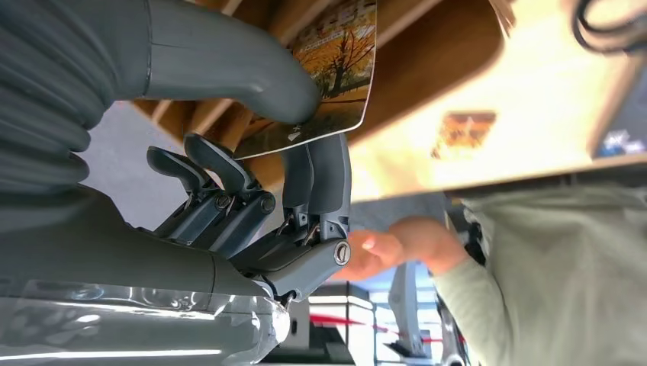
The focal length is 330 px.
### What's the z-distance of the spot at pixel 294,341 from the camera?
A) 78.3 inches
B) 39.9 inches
B) 39.9 inches

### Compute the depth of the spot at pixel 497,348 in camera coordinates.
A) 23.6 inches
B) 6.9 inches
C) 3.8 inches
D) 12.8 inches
A) 23.6 inches

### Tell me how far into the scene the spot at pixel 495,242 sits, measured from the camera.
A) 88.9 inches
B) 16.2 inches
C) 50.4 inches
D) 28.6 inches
D) 28.6 inches

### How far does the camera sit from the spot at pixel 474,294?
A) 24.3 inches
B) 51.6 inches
A) 24.3 inches

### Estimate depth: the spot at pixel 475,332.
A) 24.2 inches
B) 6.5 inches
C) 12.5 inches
A) 24.2 inches

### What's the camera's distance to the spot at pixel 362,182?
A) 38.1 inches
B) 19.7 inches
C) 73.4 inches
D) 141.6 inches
B) 19.7 inches

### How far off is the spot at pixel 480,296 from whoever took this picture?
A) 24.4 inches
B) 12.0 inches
A) 24.4 inches

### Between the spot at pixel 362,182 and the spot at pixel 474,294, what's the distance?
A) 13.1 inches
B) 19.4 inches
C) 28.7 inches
A) 13.1 inches

